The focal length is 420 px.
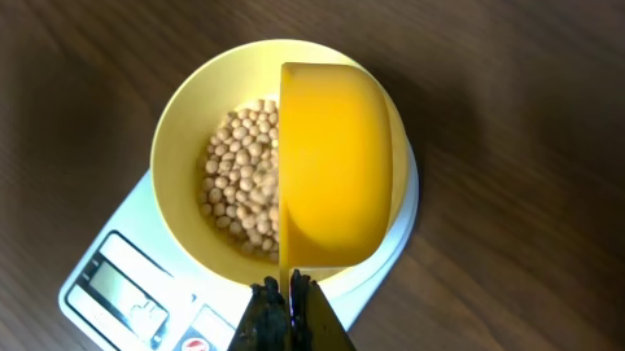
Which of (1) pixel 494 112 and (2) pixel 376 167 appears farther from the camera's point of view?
(1) pixel 494 112

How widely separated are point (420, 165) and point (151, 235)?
0.576 ft

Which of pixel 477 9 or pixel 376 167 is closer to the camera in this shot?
pixel 376 167

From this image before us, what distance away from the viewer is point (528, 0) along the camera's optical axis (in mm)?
304

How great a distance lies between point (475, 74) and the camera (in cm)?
29.3

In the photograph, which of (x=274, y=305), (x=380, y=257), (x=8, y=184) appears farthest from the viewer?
(x=8, y=184)

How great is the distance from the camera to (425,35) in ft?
0.980

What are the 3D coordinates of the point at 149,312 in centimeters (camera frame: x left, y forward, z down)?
(9.7, 24.2, 8.2)

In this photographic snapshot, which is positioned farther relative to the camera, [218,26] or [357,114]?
[218,26]

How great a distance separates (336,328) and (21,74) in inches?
12.98

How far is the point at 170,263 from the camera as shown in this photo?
24.4 cm

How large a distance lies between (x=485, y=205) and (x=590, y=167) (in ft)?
0.232

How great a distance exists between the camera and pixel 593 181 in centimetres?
27.8

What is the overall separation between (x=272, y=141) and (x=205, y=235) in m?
0.063

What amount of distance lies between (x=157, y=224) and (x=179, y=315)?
0.180ft

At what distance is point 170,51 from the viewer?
0.976ft

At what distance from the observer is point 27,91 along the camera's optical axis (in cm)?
29.1

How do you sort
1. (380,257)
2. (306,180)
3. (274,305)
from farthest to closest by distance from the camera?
(380,257) > (306,180) > (274,305)

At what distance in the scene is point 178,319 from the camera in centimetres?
24.1

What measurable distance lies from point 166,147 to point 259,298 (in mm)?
140

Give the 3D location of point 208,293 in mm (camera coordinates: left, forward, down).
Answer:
(61, 241, 69)

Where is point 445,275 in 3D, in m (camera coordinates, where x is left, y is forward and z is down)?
(-0.081, 0.266, 0.061)

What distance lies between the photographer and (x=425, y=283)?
26.5 cm
